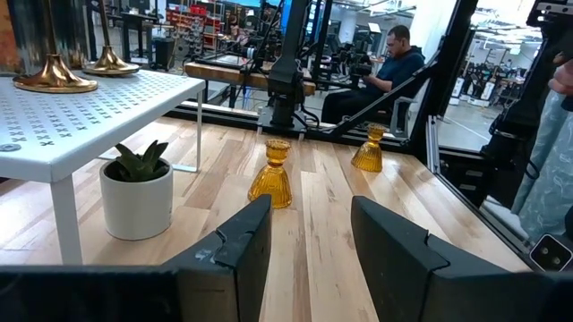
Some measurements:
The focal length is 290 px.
- Figure out the distance from the fingertips to the green plant at [136, 192].
- 26.7 centimeters
